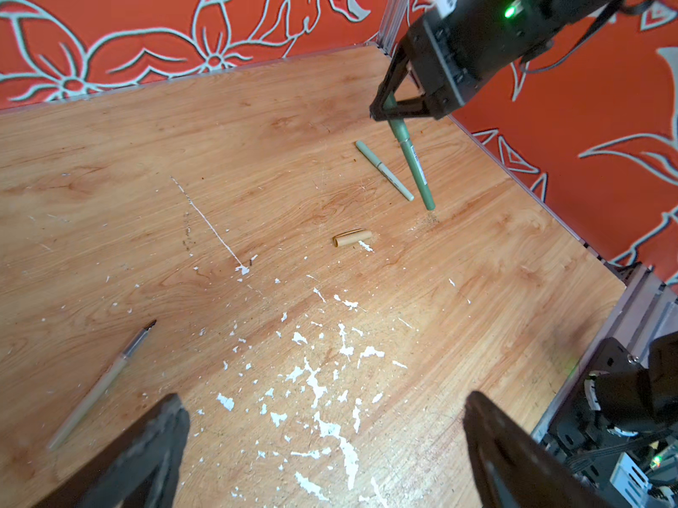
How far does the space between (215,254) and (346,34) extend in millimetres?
623

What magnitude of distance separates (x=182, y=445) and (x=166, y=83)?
22.26 inches

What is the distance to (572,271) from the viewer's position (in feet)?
1.696

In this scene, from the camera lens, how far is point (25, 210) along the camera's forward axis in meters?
0.315

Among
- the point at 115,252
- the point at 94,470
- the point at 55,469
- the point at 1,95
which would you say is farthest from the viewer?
the point at 1,95

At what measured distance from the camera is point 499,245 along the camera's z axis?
1.637 ft

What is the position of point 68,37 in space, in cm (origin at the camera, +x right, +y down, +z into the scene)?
(-38.6, -29.0, 37.1)

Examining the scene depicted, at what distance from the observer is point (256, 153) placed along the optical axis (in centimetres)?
45.1

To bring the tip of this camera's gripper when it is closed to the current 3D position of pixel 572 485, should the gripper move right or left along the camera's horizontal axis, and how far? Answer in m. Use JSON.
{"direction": "right", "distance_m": 0.056}

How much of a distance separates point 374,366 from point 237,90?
494mm

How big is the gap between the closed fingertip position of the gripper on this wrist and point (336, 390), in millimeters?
247

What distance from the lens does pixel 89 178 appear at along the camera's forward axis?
1.160ft

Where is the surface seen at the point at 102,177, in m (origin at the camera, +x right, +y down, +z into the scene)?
(-0.319, -0.097, 0.359)

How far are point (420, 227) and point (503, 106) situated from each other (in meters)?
0.386

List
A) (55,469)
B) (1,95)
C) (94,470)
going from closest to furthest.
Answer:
(94,470) → (55,469) → (1,95)

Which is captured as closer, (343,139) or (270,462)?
(270,462)

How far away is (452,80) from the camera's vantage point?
0.733 feet

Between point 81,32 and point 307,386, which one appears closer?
point 307,386

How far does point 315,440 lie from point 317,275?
174 millimetres

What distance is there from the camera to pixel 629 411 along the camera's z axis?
36.1 centimetres

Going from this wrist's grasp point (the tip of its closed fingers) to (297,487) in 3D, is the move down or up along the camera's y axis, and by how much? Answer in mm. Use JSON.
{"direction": "down", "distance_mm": 161}

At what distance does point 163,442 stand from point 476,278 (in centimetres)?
45.4

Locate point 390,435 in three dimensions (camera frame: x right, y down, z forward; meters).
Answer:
(0.054, 0.184, 0.319)

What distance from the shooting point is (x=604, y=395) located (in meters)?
0.384

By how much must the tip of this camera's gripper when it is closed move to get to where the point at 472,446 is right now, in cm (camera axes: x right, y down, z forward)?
(4.8, 0.9, -0.2)

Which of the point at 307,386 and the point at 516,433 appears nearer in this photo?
the point at 516,433

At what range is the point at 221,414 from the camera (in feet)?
0.928
